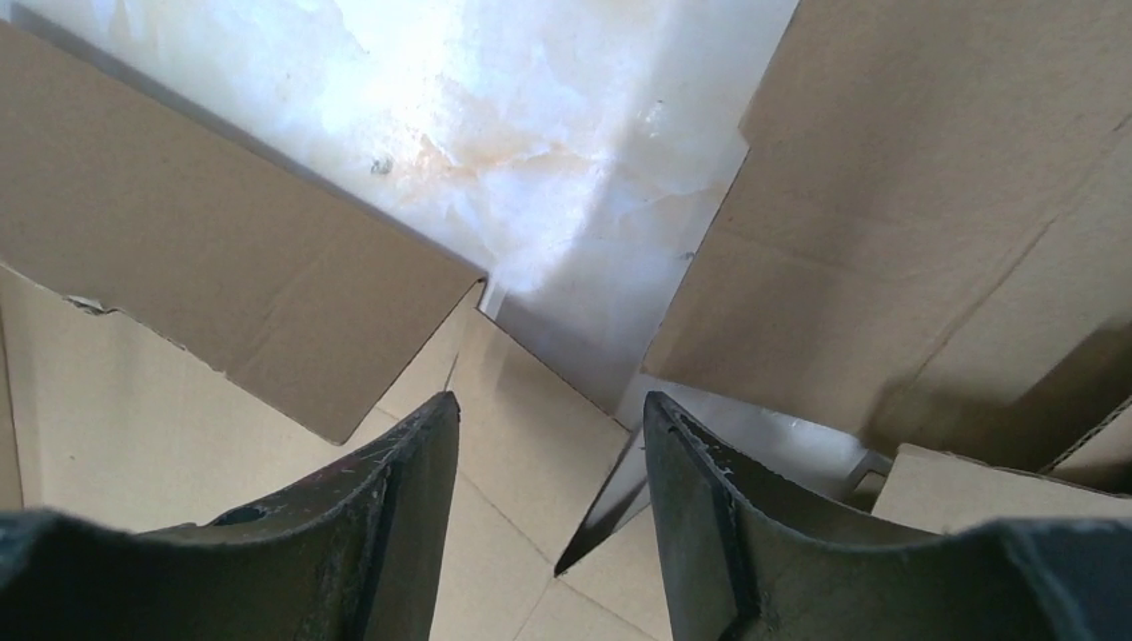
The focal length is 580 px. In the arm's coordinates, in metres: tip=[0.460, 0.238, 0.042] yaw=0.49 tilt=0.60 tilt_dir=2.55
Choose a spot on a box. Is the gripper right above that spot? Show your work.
Box: pixel (901, 306)
Going straight down, the gripper lands at: (572, 374)
Gap right in the picture ~ 0.078 m
Gap up in the picture ~ 0.032 m
Picture right, in the arm's axes = (cos(yaw), sin(yaw)) = (cos(0.49), sin(0.49)) = (0.882, 0.471)
Picture up, in the arm's axes = (-sin(yaw), cos(yaw)) = (-0.471, 0.882)
Move = gap right * picture right + gap up * picture up = 0.078 * (0.882, 0.471) + 0.032 * (-0.471, 0.882) = (0.054, 0.065) m
Target = tip + move = (0.460, 0.238) + (0.054, 0.065) = (0.514, 0.303) m
Length of the move = sqrt(0.054**2 + 0.065**2) = 0.085 m
Lined up (within 0.02 m)? 0.085 >= 0.02, so no
